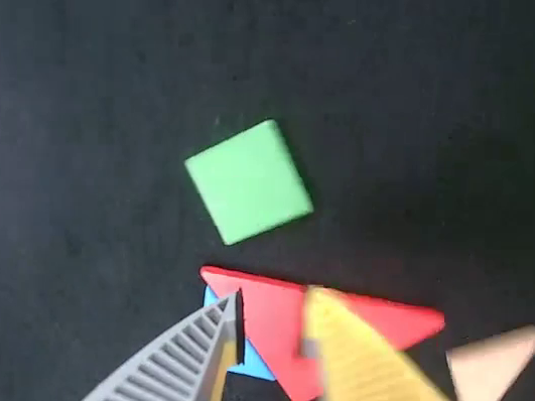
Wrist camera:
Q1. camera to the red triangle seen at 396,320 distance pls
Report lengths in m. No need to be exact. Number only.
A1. 0.18

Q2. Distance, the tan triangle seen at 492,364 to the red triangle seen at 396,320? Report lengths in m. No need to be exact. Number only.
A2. 0.04

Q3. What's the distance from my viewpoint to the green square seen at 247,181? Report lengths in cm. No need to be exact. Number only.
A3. 17

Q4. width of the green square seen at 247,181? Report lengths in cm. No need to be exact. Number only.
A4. 4

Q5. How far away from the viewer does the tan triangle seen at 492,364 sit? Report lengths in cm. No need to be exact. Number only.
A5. 18

